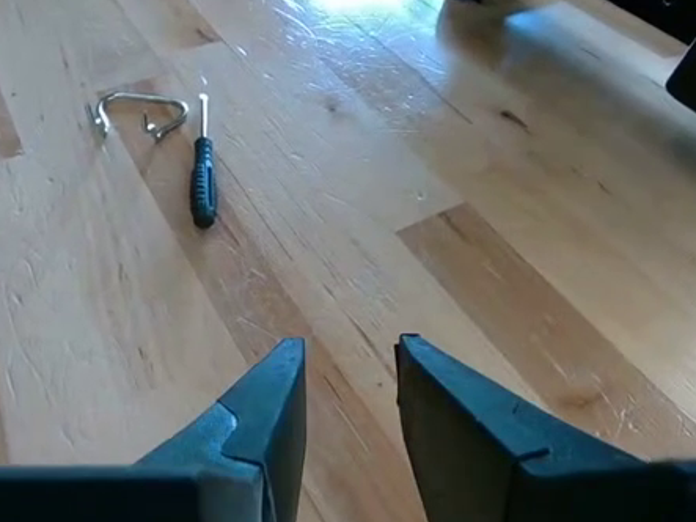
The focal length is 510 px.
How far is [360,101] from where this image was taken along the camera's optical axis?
292 mm

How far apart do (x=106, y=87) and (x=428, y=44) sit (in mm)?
203

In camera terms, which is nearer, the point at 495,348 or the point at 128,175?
the point at 495,348

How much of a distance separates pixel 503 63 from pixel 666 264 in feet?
0.54

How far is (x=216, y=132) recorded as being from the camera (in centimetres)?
26.0

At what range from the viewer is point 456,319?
0.682ft

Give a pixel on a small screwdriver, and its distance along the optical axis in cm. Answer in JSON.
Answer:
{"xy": [201, 172], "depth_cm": 23.2}

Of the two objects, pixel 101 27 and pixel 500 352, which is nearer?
pixel 500 352

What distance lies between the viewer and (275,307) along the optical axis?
7.87 inches

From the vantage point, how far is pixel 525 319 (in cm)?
21.3

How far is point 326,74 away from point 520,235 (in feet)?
0.49

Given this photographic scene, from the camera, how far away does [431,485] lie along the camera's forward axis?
0.08 metres

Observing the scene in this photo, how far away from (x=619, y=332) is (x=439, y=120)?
0.14 metres

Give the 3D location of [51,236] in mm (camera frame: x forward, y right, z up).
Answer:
(206, -126, 10)

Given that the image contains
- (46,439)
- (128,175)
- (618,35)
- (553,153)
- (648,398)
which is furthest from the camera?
(618,35)

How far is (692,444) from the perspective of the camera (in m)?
0.19

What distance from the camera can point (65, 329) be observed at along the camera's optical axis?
18.1 centimetres

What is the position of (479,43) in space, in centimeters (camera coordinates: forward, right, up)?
(35.0, 8.7, 14.5)

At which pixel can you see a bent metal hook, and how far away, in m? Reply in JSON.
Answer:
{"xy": [143, 96], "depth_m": 0.269}
